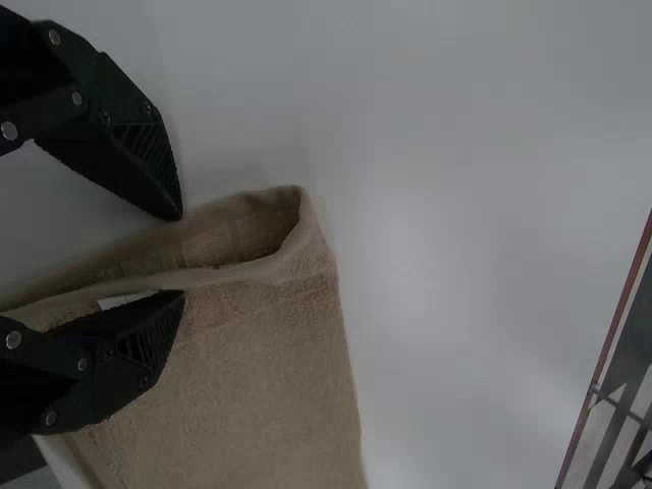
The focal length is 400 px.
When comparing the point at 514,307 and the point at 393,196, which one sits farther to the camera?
the point at 514,307

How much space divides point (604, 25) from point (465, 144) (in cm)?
14.9

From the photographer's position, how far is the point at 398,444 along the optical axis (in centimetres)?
37.6

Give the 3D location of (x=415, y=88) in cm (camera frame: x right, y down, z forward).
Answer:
(5.2, -8.9, 23.3)

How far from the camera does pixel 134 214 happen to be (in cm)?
18.5

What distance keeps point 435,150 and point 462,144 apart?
0.023 m

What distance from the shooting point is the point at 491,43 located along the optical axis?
248mm

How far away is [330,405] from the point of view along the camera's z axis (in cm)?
28.3

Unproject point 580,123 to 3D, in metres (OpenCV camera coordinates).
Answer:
(0.209, -0.096, 0.325)

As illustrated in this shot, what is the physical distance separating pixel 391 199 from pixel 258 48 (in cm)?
12.1

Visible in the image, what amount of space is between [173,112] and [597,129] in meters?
0.346

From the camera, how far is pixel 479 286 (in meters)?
0.343

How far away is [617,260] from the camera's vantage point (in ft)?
1.510

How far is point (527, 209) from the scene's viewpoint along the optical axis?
0.335 meters

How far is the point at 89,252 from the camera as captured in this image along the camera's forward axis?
0.590 ft

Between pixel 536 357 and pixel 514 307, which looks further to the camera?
pixel 536 357

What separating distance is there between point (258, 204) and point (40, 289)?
4.06 inches

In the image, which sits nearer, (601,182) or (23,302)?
(23,302)

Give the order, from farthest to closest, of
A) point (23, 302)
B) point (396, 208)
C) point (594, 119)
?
point (594, 119)
point (396, 208)
point (23, 302)

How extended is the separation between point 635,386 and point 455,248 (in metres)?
4.634

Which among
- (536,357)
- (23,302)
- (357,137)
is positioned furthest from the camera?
(536,357)

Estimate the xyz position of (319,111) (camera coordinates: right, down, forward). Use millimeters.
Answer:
(-3, -68, 209)

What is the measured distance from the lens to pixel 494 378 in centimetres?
42.1
